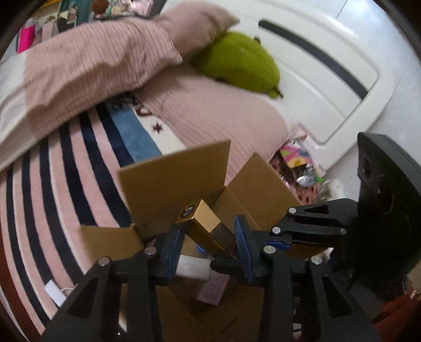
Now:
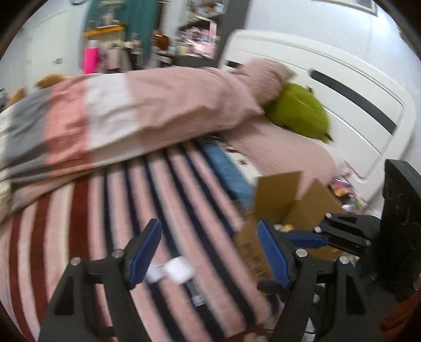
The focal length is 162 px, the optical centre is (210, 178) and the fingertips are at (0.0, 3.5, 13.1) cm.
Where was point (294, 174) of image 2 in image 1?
[223, 144]
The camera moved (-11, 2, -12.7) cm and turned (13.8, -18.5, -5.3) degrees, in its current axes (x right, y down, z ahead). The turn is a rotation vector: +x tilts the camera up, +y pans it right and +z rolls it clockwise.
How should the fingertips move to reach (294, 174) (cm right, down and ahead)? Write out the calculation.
In image 1: (223, 144)
Lens distortion: too large to triangulate
Depth by eye ≈ 29.5 cm
Right of the camera ≈ 17.1 cm
Down from the camera ≈ -0.8 cm
From the fingertips = (right, down, depth) - fingertips = (17.1, -0.8, 29.5) - (0.0, 3.5, 13.1) = (17.1, -4.3, 16.4) cm
Would the fingertips close on that exact spot? no
